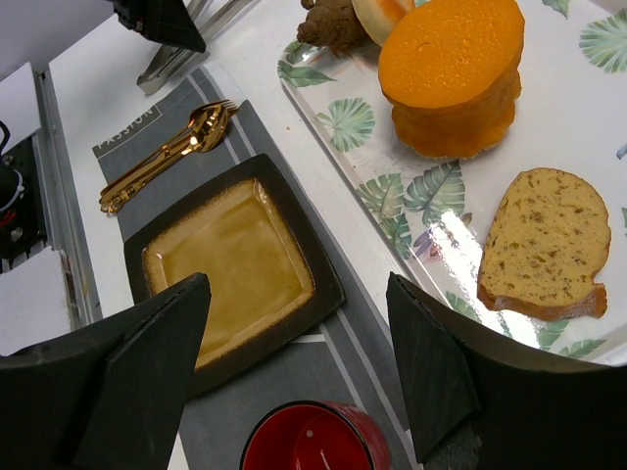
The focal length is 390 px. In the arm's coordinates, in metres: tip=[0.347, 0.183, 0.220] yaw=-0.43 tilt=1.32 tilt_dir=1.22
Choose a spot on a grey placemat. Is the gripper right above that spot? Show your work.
Grey placemat: at (343, 361)
Where the gripper would land: (374, 351)
Offset right in the image ≈ -0.028 m
Offset up in the image ≈ -0.007 m
Image right, in the arm's axes = (cos(yaw), sin(yaw)) = (cos(-0.43), sin(-0.43)) = (0.909, -0.417)
Image up, in the arm's axes = (-sin(yaw), cos(yaw)) = (0.417, 0.909)
Move = offset right * image right + offset up * image up = -0.028 * (0.909, -0.417) + (-0.007) * (0.417, 0.909) = (-0.028, 0.005) m
New position = tip + move = (0.347, 0.183) + (-0.028, 0.005) = (0.319, 0.188) m
Distance to move = sqrt((-0.028)^2 + 0.005^2) = 0.028 m
Lined up (within 0.02 m)? 0.028 >= 0.02, so no
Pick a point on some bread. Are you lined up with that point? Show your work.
Bread: at (547, 244)
Where the gripper would land: (374, 351)
Offset right in the image ≈ 0.139 m
Offset up in the image ≈ 0.069 m
Image right, in the arm's axes = (cos(yaw), sin(yaw)) = (cos(-0.43), sin(-0.43)) = (0.909, -0.417)
Image up, in the arm's axes = (-sin(yaw), cos(yaw)) = (0.417, 0.909)
Move = offset right * image right + offset up * image up = 0.139 * (0.909, -0.417) + 0.069 * (0.417, 0.909) = (0.155, 0.005) m
New position = tip + move = (0.347, 0.183) + (0.155, 0.005) = (0.502, 0.188) m
Distance to move = sqrt(0.155^2 + 0.005^2) = 0.155 m
Lined up (within 0.02 m)? 0.155 >= 0.02, so no
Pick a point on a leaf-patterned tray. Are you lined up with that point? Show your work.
Leaf-patterned tray: at (432, 208)
Where the gripper would land: (374, 351)
Offset right in the image ≈ 0.061 m
Offset up in the image ≈ 0.125 m
Image right, in the arm's axes = (cos(yaw), sin(yaw)) = (cos(-0.43), sin(-0.43)) = (0.909, -0.417)
Image up, in the arm's axes = (-sin(yaw), cos(yaw)) = (0.417, 0.909)
Move = offset right * image right + offset up * image up = 0.061 * (0.909, -0.417) + 0.125 * (0.417, 0.909) = (0.108, 0.088) m
New position = tip + move = (0.347, 0.183) + (0.108, 0.088) = (0.455, 0.271) m
Distance to move = sqrt(0.108^2 + 0.088^2) = 0.139 m
Lined up (within 0.02 m)? 0.139 >= 0.02, so no
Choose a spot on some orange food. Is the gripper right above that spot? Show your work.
Orange food: at (449, 78)
Where the gripper would land: (374, 351)
Offset right in the image ≈ 0.083 m
Offset up in the image ≈ 0.189 m
Image right, in the arm's axes = (cos(yaw), sin(yaw)) = (cos(-0.43), sin(-0.43)) = (0.909, -0.417)
Image up, in the arm's axes = (-sin(yaw), cos(yaw)) = (0.417, 0.909)
Move = offset right * image right + offset up * image up = 0.083 * (0.909, -0.417) + 0.189 * (0.417, 0.909) = (0.154, 0.137) m
New position = tip + move = (0.347, 0.183) + (0.154, 0.137) = (0.501, 0.320) m
Distance to move = sqrt(0.154^2 + 0.137^2) = 0.206 m
Lined up (within 0.02 m)? 0.206 >= 0.02, so no
